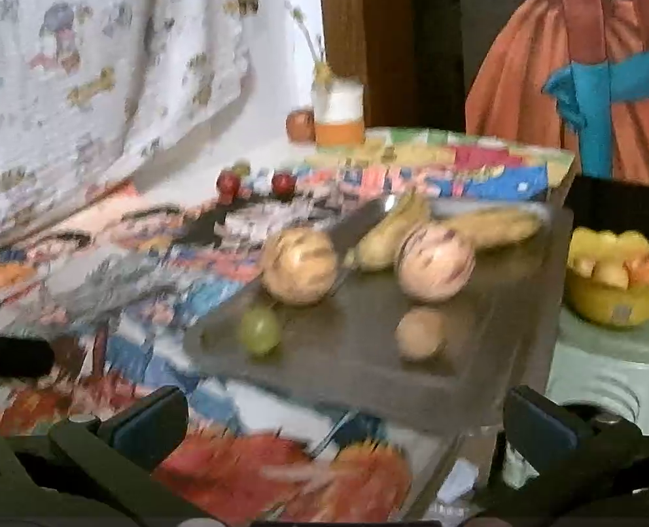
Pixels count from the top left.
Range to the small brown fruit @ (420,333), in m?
0.25 m
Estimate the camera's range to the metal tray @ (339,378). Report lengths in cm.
25 cm
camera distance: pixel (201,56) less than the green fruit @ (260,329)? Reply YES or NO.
NO
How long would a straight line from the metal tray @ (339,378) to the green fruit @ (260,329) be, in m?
0.05 m
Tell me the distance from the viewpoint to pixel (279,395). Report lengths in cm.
25 cm
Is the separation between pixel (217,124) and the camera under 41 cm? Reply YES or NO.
NO
